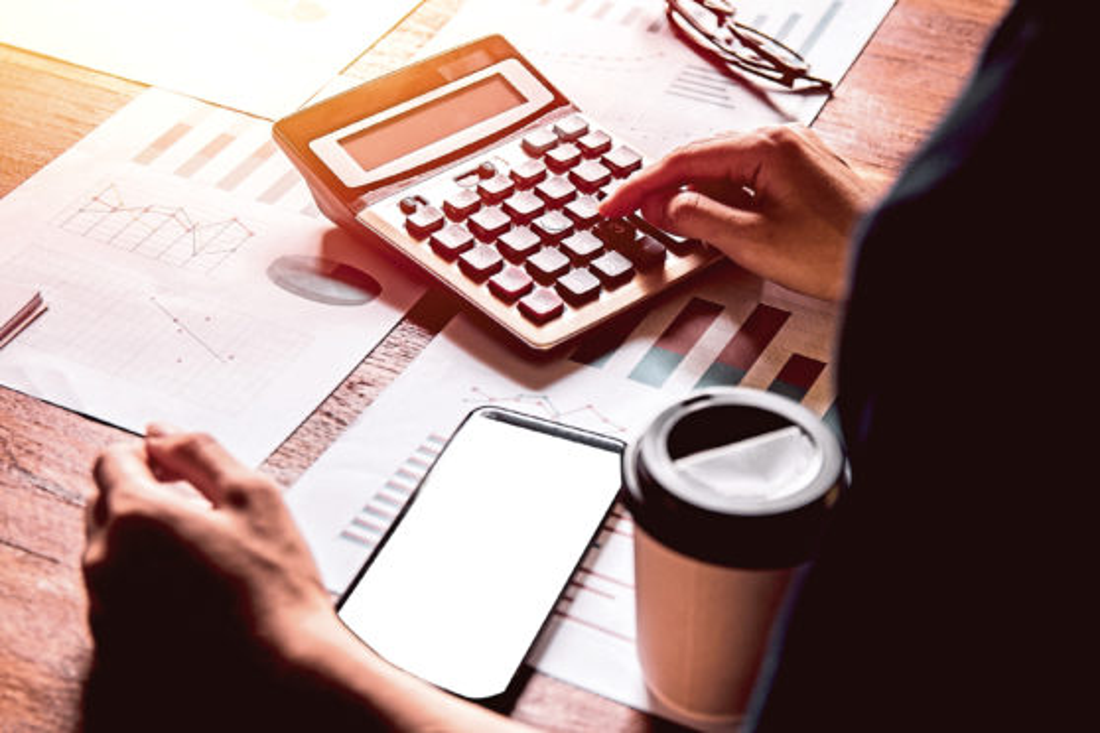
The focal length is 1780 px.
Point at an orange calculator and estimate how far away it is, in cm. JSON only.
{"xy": [487, 190], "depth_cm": 86.9}
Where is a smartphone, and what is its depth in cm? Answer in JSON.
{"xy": [483, 550], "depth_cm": 72.5}
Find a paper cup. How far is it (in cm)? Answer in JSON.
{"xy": [722, 538], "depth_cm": 61.2}
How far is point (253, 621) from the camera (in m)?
0.671
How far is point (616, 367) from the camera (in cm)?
81.9
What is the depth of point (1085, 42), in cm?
50.2
